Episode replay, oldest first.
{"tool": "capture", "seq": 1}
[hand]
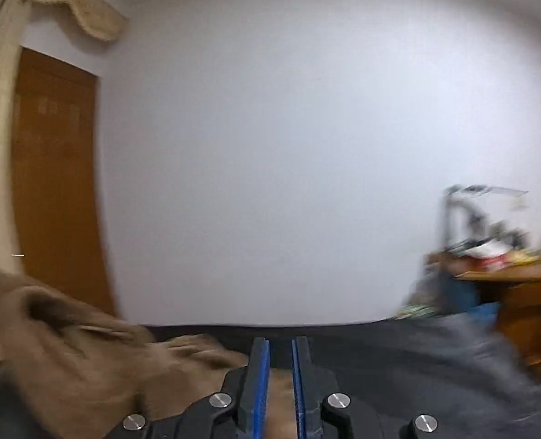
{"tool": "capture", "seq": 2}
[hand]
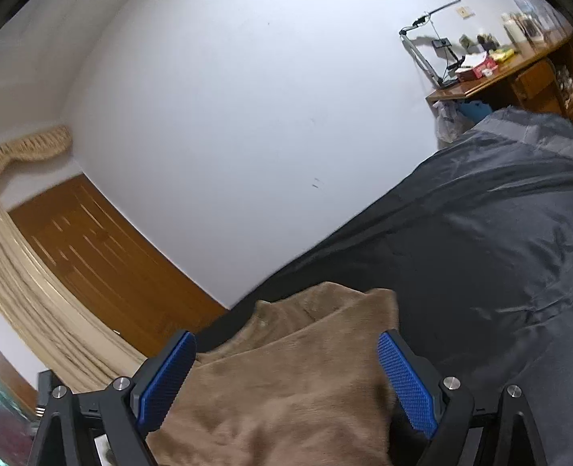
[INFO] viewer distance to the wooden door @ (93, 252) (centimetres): 128
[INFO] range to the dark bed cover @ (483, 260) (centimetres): 17
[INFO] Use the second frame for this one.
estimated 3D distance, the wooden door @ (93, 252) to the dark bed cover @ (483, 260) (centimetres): 182
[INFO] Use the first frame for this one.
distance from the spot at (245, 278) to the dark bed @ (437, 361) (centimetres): 143
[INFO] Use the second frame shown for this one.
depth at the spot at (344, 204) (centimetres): 154
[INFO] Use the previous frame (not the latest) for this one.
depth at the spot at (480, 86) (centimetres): 140
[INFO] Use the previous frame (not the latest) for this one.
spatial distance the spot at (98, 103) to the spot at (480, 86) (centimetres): 267
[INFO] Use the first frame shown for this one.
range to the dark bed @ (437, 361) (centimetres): 35
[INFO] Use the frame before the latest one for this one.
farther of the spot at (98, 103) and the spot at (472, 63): spot at (98, 103)
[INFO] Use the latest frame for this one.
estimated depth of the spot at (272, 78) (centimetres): 123
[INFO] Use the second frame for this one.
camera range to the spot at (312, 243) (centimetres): 168
